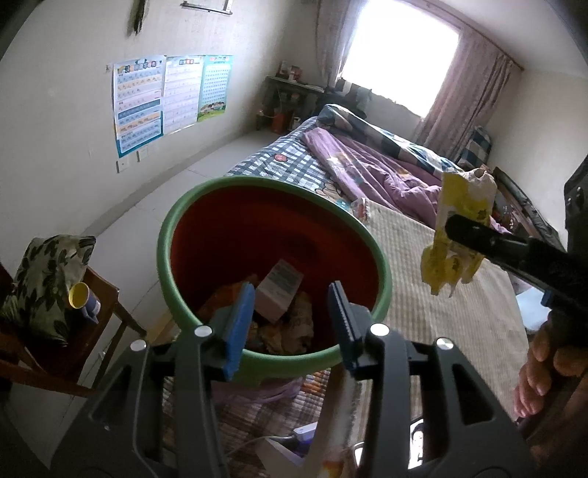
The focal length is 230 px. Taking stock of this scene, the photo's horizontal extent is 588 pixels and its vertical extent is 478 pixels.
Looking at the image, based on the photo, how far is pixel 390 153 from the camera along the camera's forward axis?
1.552 metres

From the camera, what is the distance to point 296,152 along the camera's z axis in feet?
4.271

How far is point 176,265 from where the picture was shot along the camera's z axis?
8.17 inches

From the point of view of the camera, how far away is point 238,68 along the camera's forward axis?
5.437 ft

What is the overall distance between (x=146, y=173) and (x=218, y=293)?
1.422 meters

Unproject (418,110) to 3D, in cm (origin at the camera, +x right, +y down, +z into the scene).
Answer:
(156.3, -149.6, 221.7)

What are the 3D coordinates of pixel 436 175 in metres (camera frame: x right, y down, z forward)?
(1.098, -0.417, 1.444)

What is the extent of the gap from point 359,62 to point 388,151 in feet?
5.047

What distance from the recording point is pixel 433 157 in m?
1.653

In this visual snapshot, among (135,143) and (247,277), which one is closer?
(247,277)

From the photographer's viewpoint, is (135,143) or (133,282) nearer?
(133,282)

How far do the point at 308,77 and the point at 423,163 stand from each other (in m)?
1.897

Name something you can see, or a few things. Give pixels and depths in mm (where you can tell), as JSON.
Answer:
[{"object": "beige striped mat", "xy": [459, 324], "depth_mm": 276}, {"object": "purple quilt", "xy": [367, 165], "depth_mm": 1325}, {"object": "yellow-and-blue cup", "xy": [82, 298]}, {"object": "torn yellow wrapper", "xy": [459, 206], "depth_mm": 139}, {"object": "wooden chair", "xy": [107, 293], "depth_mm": 495}, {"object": "blurred pale strip", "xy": [338, 423]}]

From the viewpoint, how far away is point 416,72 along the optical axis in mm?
1929

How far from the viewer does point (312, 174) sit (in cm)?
117.2

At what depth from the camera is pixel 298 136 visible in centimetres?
150.1

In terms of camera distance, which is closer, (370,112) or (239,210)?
(239,210)

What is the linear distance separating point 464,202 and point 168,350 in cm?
20.3
